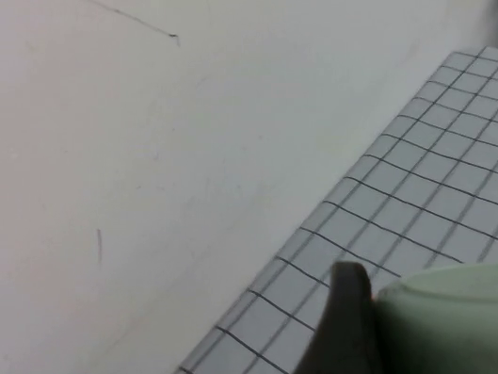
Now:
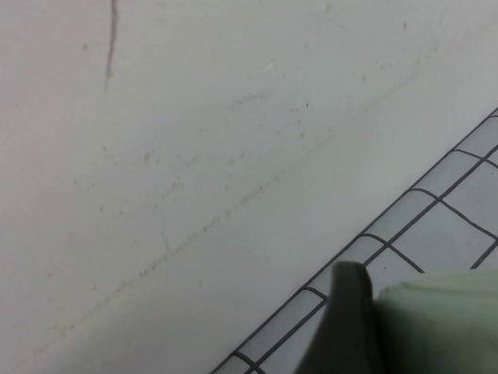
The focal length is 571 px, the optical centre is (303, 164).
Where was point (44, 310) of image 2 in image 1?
[84, 369]
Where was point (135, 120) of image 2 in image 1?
[114, 283]
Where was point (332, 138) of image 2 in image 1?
[217, 255]
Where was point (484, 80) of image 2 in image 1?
[318, 190]
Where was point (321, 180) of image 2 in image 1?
[216, 276]
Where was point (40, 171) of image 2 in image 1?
[79, 314]
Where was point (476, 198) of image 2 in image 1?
[321, 262]
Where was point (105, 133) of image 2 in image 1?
[102, 292]
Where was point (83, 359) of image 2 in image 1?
out of view
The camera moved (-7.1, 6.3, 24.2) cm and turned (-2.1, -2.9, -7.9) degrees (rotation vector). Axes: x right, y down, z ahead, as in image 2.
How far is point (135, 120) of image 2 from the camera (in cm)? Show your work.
Same point in image 1: (114, 283)
Lens distortion: small
With the camera's turn undone = (114, 283) rotated by (2.1, 2.9, 7.9) degrees = (134, 235)
Shift in y = 235 - 120 = 115 px
Pixels from centre = 235 - 164 = 71 px
Depth = (focal length * move down - pixels from centre * move ahead) / shift = (571 * 6.3 - 71 * 24.2) / 115 = (3597.3 - 1718.2) / 115 = 1879.1 / 115 = 16.3 cm
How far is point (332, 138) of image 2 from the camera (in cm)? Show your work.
Same point in image 1: (217, 255)
Lens distortion: small
With the camera's turn undone = (217, 255) rotated by (2.1, 2.9, 7.9) degrees = (237, 223)
Shift in x = 237 - 332 = -95 px
Pixels from centre = 237 - 303 = -66 px
Depth = (focal length * move right - pixels from centre * move ahead) / shift = (571 * (-7.1) - (-66) * 24.2) / (-95) = (-4054.1 - (-1597.2)) / (-95) = -2456.9 / (-95) = 25.9 cm
